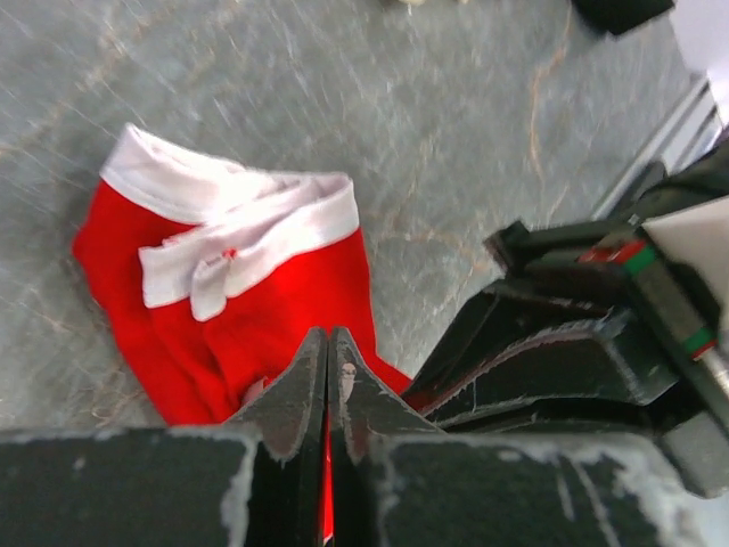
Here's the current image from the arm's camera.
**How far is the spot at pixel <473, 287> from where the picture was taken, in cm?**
30.6 centimetres.

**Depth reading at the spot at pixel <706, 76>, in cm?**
60.0 centimetres.

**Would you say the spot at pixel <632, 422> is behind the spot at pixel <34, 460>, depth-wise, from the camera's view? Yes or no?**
Yes.

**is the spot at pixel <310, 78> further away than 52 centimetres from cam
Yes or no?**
No.

